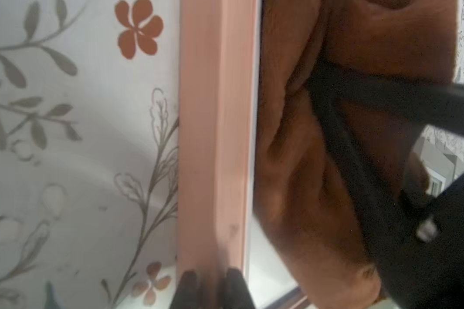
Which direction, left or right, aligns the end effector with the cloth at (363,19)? Right!
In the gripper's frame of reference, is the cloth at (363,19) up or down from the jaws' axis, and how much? Jog 7.2cm up.
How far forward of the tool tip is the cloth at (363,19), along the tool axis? I'd say 4.0cm.
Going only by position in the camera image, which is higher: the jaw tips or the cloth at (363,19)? In the camera image, the cloth at (363,19) appears higher than the jaw tips.
